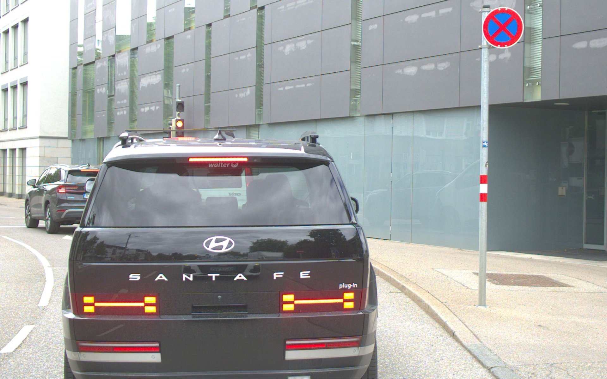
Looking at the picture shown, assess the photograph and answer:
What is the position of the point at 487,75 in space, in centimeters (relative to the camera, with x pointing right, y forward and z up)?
(350, 2045, 207)

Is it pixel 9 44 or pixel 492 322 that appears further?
pixel 9 44

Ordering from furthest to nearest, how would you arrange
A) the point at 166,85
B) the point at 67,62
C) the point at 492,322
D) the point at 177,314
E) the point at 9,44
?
1. the point at 9,44
2. the point at 67,62
3. the point at 166,85
4. the point at 492,322
5. the point at 177,314

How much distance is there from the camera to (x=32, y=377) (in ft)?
26.4

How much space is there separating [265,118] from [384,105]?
22.0 ft

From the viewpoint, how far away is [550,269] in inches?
651

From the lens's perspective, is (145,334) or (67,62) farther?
(67,62)

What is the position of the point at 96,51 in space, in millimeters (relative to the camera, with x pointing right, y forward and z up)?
(-8851, 46755, 5766)

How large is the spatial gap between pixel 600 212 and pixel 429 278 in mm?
8674

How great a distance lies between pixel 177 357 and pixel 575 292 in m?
8.12

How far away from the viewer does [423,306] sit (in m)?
12.0

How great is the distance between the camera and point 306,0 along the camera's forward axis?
27.7 meters

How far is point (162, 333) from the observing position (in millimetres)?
5865

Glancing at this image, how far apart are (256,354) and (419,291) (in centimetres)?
691

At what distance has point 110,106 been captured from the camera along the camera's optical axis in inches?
1757

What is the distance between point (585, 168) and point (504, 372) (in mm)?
14199

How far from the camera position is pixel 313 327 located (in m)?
5.86

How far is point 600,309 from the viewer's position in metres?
11.5

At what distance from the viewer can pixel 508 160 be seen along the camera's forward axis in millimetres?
20713

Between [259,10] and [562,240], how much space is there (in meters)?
12.7

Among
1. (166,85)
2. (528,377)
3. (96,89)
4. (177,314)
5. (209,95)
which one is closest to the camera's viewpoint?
(177,314)

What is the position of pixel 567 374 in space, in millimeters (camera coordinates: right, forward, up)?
(1941, 7918, -1372)

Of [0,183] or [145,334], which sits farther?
[0,183]
